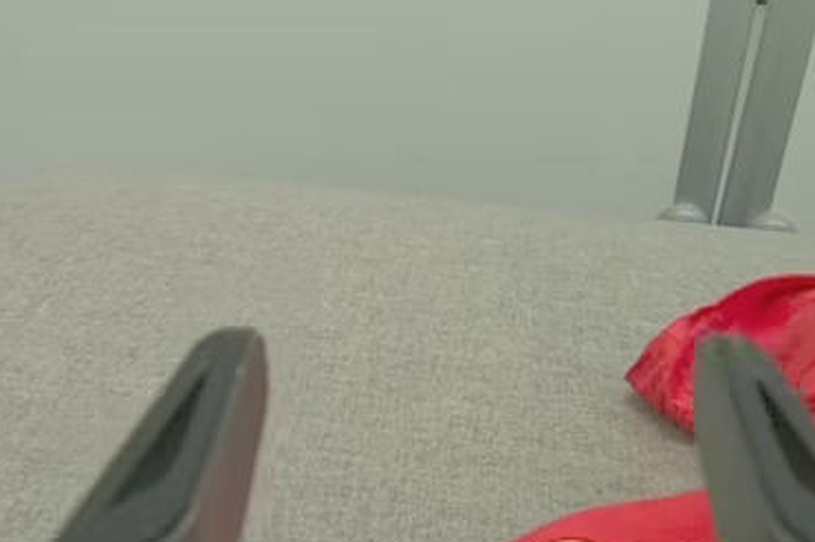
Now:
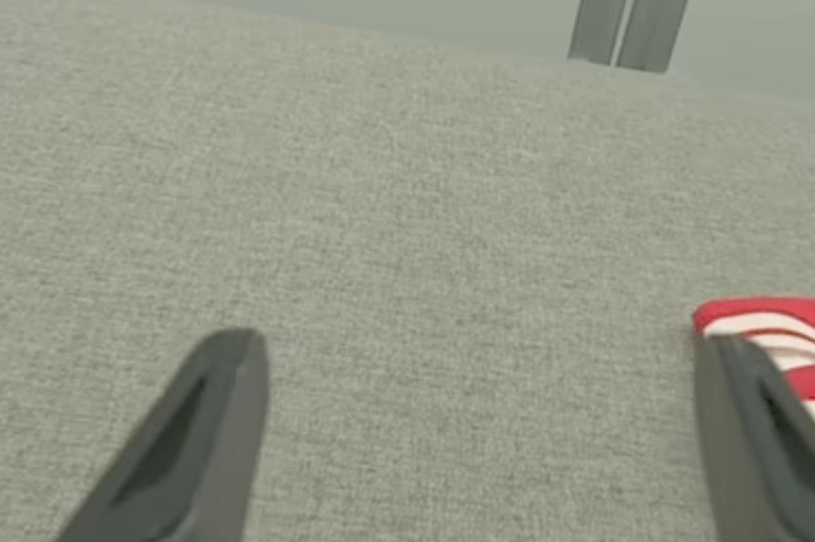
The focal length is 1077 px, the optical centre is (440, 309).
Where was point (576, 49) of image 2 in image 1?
[681, 193]
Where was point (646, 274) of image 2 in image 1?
hidden
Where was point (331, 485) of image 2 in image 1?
out of view
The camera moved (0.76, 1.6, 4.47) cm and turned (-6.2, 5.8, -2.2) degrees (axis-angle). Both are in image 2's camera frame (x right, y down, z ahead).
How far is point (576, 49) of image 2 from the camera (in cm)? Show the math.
Same point in image 1: (681, 193)
Lens distortion: small
Without the rotation = (681, 193) rotated by (6.2, -5.8, 2.2) degrees = (578, 84)
Shift in y = 84 − 49 = 35 px
Pixels from centre = 84 − 309 = -225 px
Depth = (focal length × move down − pixels from centre × move ahead) ÷ shift = (1077 × 1.6 − (-225) × 4.47) ÷ 35 = (1723.2 − (-1005.75)) ÷ 35 = 2728.95 ÷ 35 = 78.0 cm
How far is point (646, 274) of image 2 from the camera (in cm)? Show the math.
Same point in image 1: hidden, so can't triangulate
Estimated depth ≈ 30.9 cm
